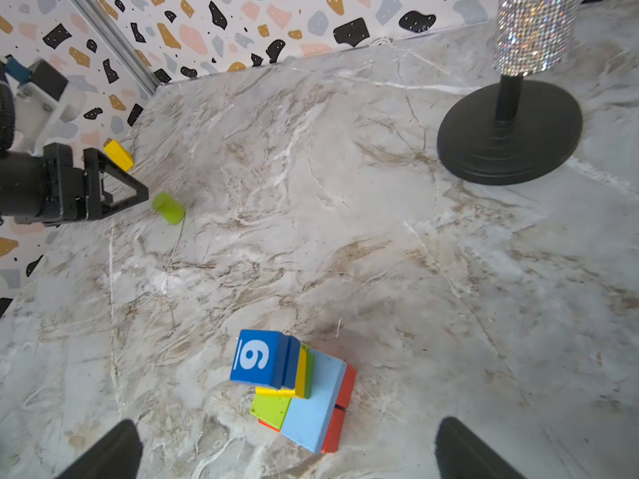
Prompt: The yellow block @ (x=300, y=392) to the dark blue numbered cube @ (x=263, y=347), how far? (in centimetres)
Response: 4.4

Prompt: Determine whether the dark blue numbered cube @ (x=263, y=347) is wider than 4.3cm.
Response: No.

